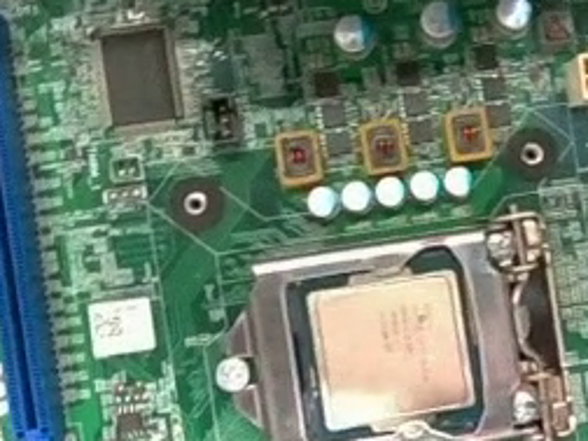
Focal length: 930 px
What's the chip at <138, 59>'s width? About 16 mm across.
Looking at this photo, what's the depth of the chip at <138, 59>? Maybe 201 mm.
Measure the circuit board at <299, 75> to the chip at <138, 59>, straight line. My estimate is 35 mm.
